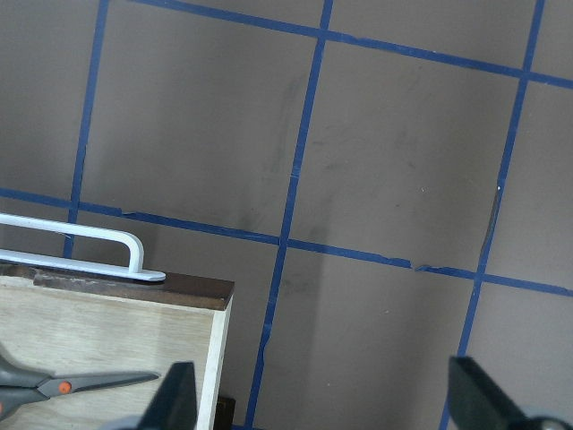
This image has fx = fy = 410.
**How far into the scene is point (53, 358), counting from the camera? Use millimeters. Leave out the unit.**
367

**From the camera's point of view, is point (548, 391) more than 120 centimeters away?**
No.

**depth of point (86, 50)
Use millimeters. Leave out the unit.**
458

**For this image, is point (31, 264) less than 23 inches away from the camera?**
Yes.

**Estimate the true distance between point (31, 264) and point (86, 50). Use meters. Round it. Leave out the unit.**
0.26

